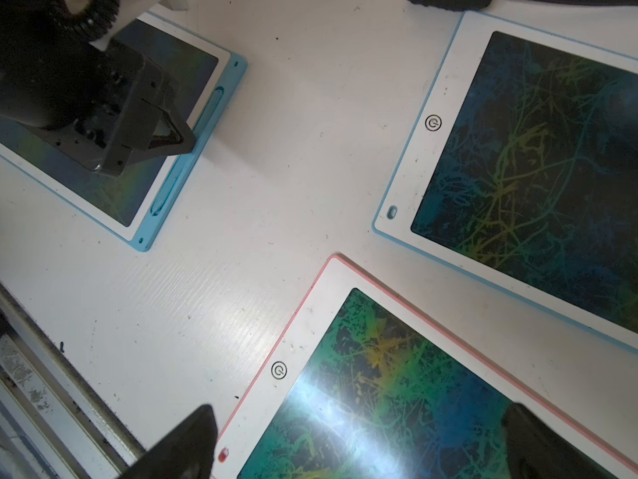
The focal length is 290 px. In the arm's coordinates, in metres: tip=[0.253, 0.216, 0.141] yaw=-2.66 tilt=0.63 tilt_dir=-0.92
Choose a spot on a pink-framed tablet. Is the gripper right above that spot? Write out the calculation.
Pink-framed tablet: pixel (362, 433)
Spot straight below the gripper: (374, 358)
Offset right in the picture ≈ -0.009 m
Offset up in the picture ≈ -0.049 m
Picture right, in the arm's axes = (cos(yaw), sin(yaw)) = (cos(-2.66), sin(-2.66)) = (-0.886, -0.463)
Picture up, in the arm's axes = (-sin(yaw), cos(yaw)) = (0.463, -0.886)
Move = offset right * picture right + offset up * picture up = -0.009 * (-0.886, -0.463) + (-0.049) * (0.463, -0.886) = (-0.015, 0.048) m
Target = tip + move = (0.253, 0.216) + (-0.015, 0.048) = (0.238, 0.264) m
Distance to move = sqrt((-0.015)^2 + 0.048^2) = 0.050 m
Lined up (within 0.02 m)? 0.050 >= 0.02, so no
